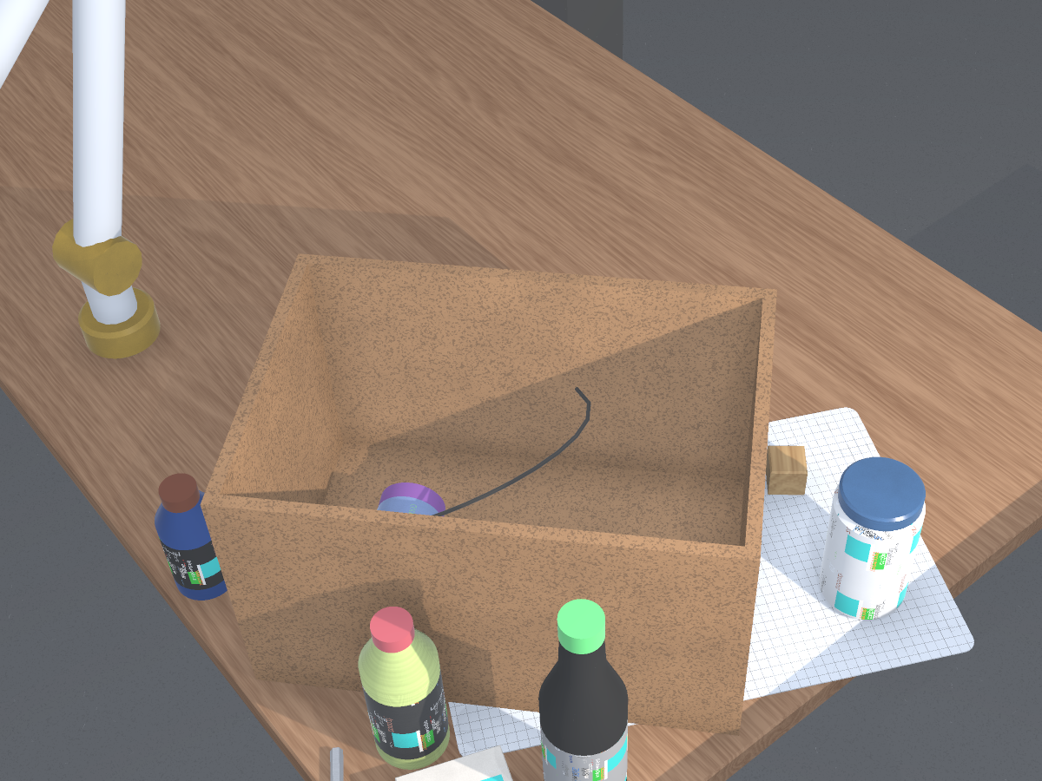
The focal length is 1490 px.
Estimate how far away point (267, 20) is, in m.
1.832
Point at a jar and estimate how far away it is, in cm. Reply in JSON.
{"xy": [872, 537], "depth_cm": 111.0}
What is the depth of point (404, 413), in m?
1.299
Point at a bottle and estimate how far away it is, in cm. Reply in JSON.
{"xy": [583, 703], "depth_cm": 96.3}
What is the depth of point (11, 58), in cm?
116.7
